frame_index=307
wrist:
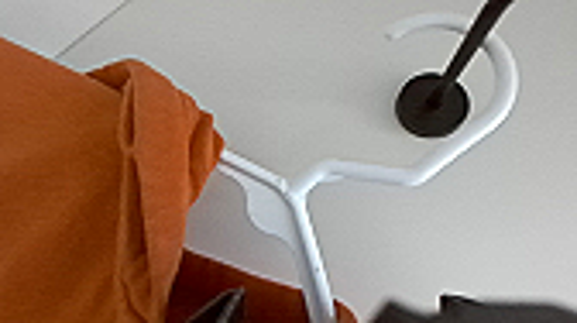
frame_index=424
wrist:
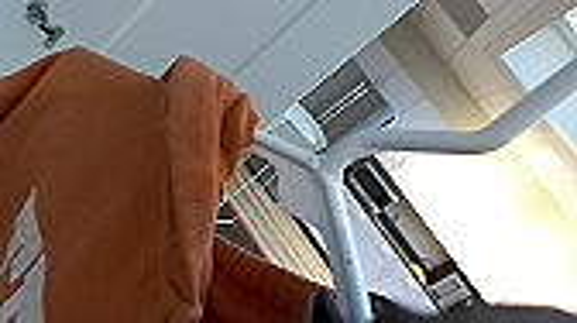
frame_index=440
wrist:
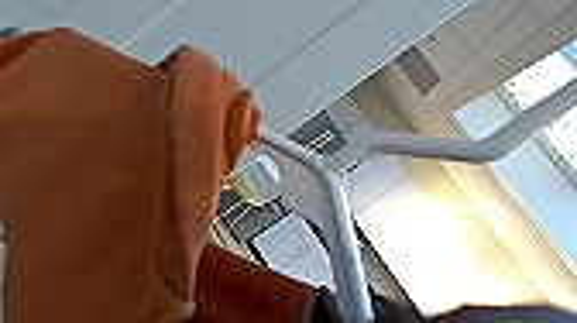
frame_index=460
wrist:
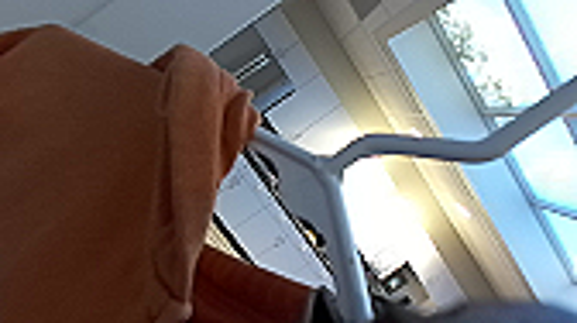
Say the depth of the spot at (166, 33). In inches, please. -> Around 12.5 inches.
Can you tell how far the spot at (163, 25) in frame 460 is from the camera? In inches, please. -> Approximately 12.3 inches.
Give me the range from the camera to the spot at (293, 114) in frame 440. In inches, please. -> The spot at (293, 114) in frame 440 sits about 20.1 inches away.
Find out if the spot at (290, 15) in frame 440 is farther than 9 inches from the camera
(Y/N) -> Y.
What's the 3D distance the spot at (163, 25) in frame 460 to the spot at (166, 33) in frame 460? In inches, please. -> That's roughly 0.3 inches.
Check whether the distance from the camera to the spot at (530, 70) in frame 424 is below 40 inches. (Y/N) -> N.
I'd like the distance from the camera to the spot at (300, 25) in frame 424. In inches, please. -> Its depth is about 18.7 inches.
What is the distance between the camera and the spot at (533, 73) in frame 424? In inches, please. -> Around 91.2 inches.
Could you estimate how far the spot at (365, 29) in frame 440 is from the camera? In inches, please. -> Roughly 19.5 inches.
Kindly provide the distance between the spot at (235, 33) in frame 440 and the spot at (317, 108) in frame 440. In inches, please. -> I get 7.0 inches.
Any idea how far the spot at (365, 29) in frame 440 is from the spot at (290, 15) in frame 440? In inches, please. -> approx 4.9 inches
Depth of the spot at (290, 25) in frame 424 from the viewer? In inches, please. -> 18.9 inches from the camera.
